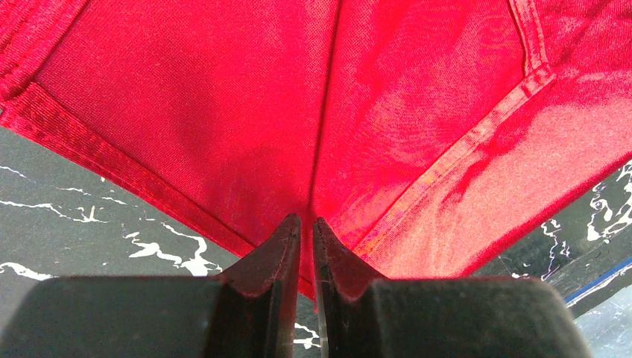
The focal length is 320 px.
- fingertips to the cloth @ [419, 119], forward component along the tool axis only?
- 0.026 meters
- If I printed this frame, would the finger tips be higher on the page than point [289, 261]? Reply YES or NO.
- YES
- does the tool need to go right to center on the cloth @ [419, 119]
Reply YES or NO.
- YES
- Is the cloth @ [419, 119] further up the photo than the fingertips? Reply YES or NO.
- YES
